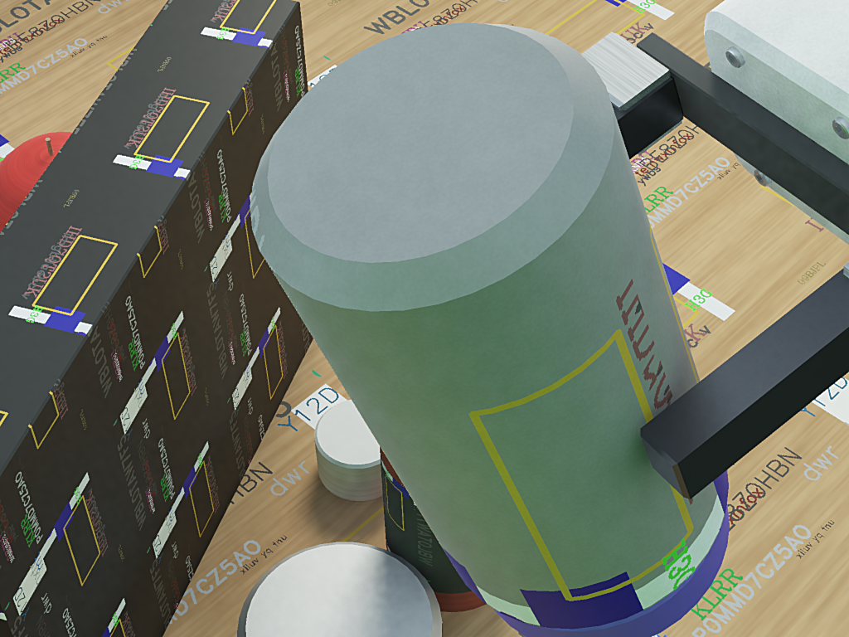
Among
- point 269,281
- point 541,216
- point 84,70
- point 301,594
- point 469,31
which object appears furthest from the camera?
point 84,70

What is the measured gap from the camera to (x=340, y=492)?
743mm

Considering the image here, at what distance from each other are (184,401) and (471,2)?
17.01 inches

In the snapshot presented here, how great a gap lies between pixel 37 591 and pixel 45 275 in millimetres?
112

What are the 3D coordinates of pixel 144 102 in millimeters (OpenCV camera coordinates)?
(-112, -86, 642)

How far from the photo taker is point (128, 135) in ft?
2.063

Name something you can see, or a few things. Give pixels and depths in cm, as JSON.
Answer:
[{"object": "cylinder", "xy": [347, 454], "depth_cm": 73.1}]

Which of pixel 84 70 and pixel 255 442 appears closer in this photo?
pixel 255 442

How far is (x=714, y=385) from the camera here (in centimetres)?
32.2

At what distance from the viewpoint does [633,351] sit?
30.9 cm

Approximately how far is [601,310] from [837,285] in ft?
0.201

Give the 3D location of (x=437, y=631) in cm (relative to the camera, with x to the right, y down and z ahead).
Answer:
(0.5, 12.9, 66.1)

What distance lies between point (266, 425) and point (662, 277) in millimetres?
474

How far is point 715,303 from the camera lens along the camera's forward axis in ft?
2.710

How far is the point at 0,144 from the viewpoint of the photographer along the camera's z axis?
3.021 ft

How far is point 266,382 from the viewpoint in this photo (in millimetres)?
758

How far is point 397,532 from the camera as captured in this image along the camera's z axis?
679mm

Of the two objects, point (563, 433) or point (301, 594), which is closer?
point (563, 433)
